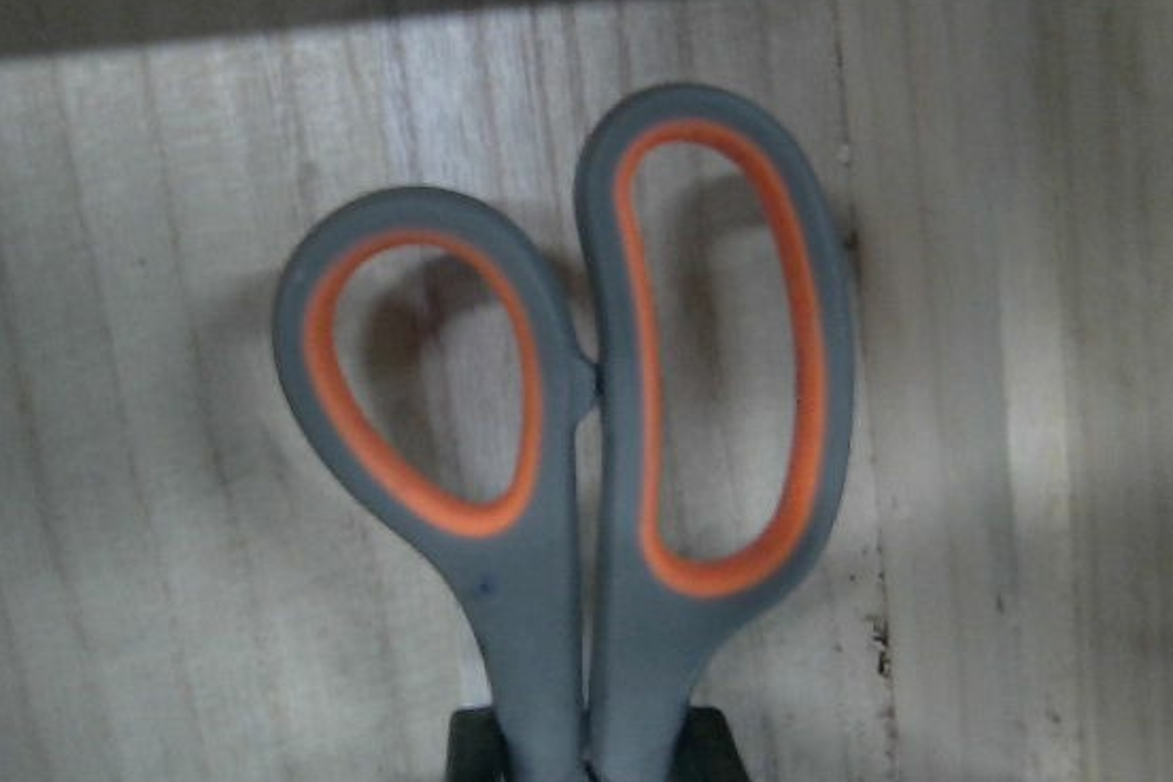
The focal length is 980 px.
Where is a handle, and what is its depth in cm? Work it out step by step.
Position in the image: (670, 606)
Endpoints: (605, 455), (847, 448)
Apparent span = √((847 - 605)² + (455 - 448)²) = 242 px
Physical span ≈ 3.4 cm
Distance from the camera = focal length × physical span / apparent span = 980 × 3.4 / 242 = 13.8 cm
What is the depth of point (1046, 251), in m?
0.13
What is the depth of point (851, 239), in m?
0.17
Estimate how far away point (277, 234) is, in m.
0.15
